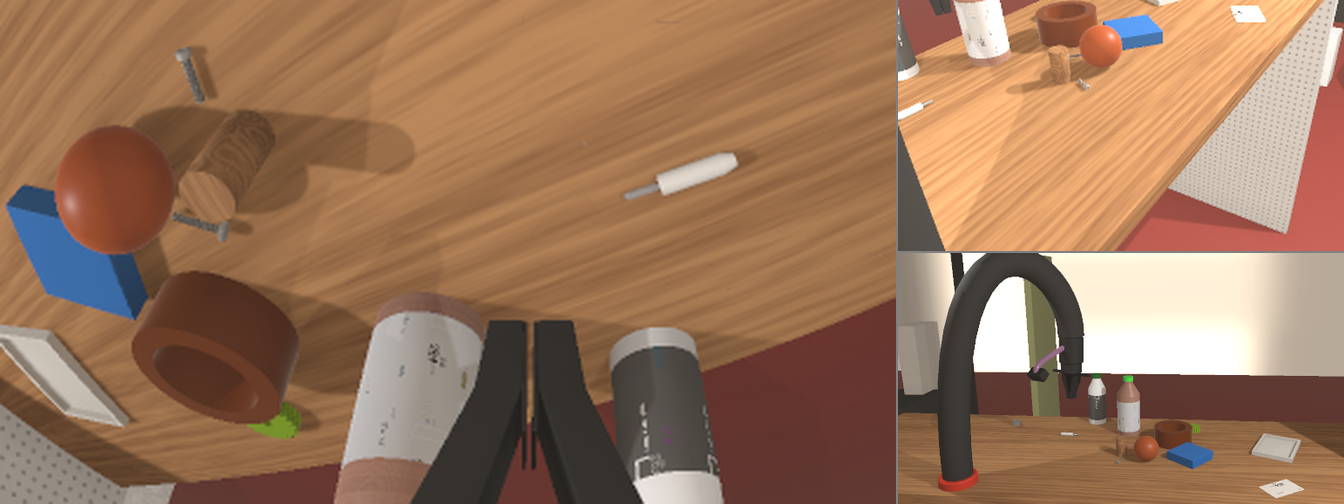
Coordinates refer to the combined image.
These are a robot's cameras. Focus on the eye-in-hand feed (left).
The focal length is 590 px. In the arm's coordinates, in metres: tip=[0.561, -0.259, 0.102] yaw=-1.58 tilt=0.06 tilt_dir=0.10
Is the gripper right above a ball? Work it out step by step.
Ball: pixel (114, 189)
Spot straight below the gripper: (535, 54)
Error right in the picture: about -0.192 m
Error up in the picture: about -0.032 m
Picture right, in the arm's axes = (cos(yaw), sin(yaw)) = (cos(-1.58), sin(-1.58)) = (-0.009, -1.000)
Picture up, in the arm's axes = (-sin(yaw), cos(yaw)) = (1.000, -0.009)
Move = error right * picture right + error up * picture up = -0.192 * (-0.009, -1.000) + (-0.032) * (1.000, -0.009) = (-0.030, 0.192) m
New position = tip + move = (0.561, -0.259) + (-0.030, 0.192) = (0.531, -0.067) m
Distance to move = sqrt((-0.030)^2 + 0.192^2) = 0.194 m
Lined up (within 0.02 m)? 0.194 >= 0.02, so no
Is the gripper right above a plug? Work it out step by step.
Plug: pixel (688, 175)
Spot straight below the gripper: (535, 54)
Error right in the picture: about 0.073 m
Error up in the picture: about -0.055 m
Picture right, in the arm's axes = (cos(yaw), sin(yaw)) = (cos(-1.58), sin(-1.58)) = (-0.009, -1.000)
Picture up, in the arm's axes = (-sin(yaw), cos(yaw)) = (1.000, -0.009)
Move = error right * picture right + error up * picture up = 0.073 * (-0.009, -1.000) + (-0.055) * (1.000, -0.009) = (-0.056, -0.073) m
New position = tip + move = (0.561, -0.259) + (-0.056, -0.073) = (0.505, -0.332) m
Distance to move = sqrt((-0.056)^2 + (-0.073)^2) = 0.092 m
Lined up (within 0.02 m)? 0.092 >= 0.02, so no
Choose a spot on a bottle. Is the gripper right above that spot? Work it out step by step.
Bottle: pixel (402, 417)
Spot straight below the gripper: (535, 54)
Error right in the picture: about -0.063 m
Error up in the picture: about -0.149 m
Picture right, in the arm's axes = (cos(yaw), sin(yaw)) = (cos(-1.58), sin(-1.58)) = (-0.009, -1.000)
Picture up, in the arm's axes = (-sin(yaw), cos(yaw)) = (1.000, -0.009)
Move = error right * picture right + error up * picture up = -0.063 * (-0.009, -1.000) + (-0.149) * (1.000, -0.009) = (-0.148, 0.064) m
New position = tip + move = (0.561, -0.259) + (-0.148, 0.064) = (0.413, -0.195) m
Distance to move = sqrt((-0.148)^2 + 0.064^2) = 0.161 m
Lined up (within 0.02 m)? 0.161 >= 0.02, so no
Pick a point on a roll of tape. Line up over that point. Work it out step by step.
Roll of tape: pixel (224, 332)
Spot straight below the gripper: (535, 54)
Error right in the picture: about -0.181 m
Error up in the picture: about -0.150 m
Picture right, in the arm's axes = (cos(yaw), sin(yaw)) = (cos(-1.58), sin(-1.58)) = (-0.009, -1.000)
Picture up, in the arm's axes = (-sin(yaw), cos(yaw)) = (1.000, -0.009)
Move = error right * picture right + error up * picture up = -0.181 * (-0.009, -1.000) + (-0.150) * (1.000, -0.009) = (-0.148, 0.182) m
New position = tip + move = (0.561, -0.259) + (-0.148, 0.182) = (0.413, -0.077) m
Distance to move = sqrt((-0.148)^2 + 0.182^2) = 0.235 m
Lined up before the move (within 0.02 m)? 0.235 >= 0.02, so no
